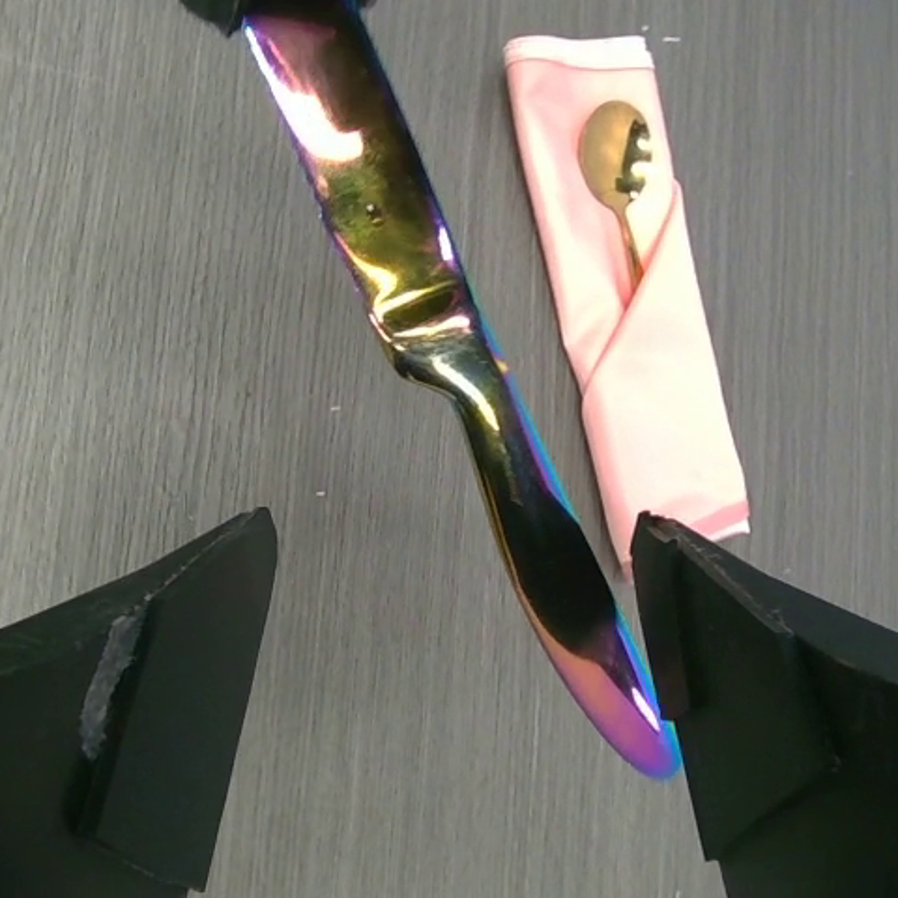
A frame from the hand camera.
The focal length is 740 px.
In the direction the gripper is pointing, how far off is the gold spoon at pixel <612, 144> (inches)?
Approximately 9.5 inches
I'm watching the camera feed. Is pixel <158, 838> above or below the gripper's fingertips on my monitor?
Below
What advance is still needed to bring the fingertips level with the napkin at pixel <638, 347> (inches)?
Approximately 6.8 inches
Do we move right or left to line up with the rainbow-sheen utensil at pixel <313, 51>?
Left
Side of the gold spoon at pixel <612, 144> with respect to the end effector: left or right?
Right
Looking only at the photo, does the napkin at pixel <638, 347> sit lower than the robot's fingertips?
No
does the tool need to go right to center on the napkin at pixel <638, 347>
Yes
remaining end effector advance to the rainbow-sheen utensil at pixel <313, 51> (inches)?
Approximately 1.4 inches
